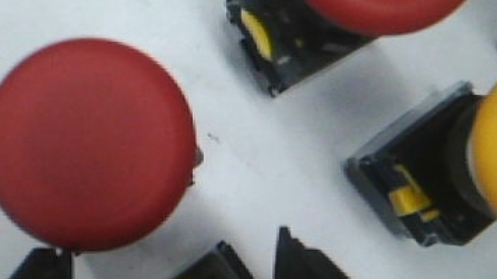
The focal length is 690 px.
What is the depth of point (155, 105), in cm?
12.5
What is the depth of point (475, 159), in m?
0.130
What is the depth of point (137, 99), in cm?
12.5
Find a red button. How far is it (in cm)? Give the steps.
Location: (88, 137)
Endpoints: (89, 39), (89, 250)
Apparent size = 250 - 39 = 211 px
Physical size ~ 3.9 cm
Depth = focal length * physical size / apparent size = 690 * 3.9 / 211 = 12.8 cm
